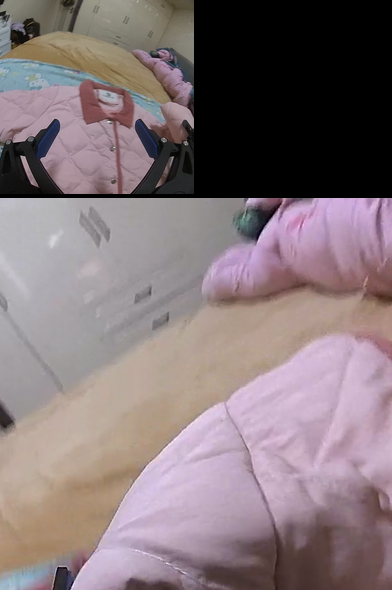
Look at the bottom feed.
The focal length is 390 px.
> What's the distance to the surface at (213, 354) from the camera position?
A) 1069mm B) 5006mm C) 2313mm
A
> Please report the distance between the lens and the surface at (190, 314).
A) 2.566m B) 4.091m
A
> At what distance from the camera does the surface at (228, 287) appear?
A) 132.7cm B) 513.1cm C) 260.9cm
A
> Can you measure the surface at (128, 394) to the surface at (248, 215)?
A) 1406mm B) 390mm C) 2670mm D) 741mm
D
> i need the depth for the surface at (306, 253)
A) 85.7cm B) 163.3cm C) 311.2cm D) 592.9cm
A
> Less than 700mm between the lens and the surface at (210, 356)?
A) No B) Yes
A
